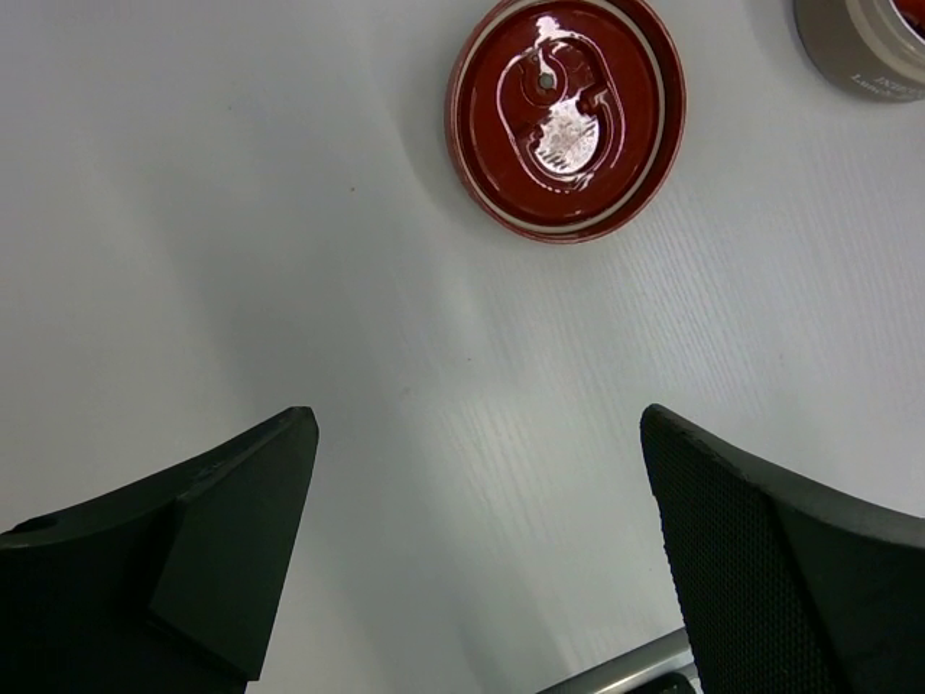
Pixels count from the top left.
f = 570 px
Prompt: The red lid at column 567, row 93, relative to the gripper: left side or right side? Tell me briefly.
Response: From what I can see, right.

